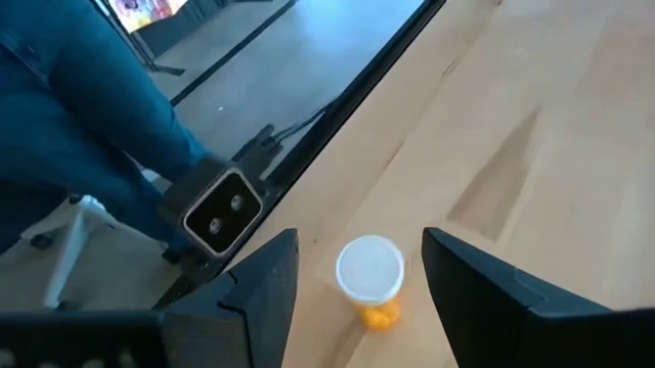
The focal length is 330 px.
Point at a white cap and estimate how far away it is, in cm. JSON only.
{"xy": [370, 268], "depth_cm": 13.0}
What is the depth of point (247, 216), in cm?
20.5
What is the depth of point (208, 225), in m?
0.18
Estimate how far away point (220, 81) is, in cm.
178.7
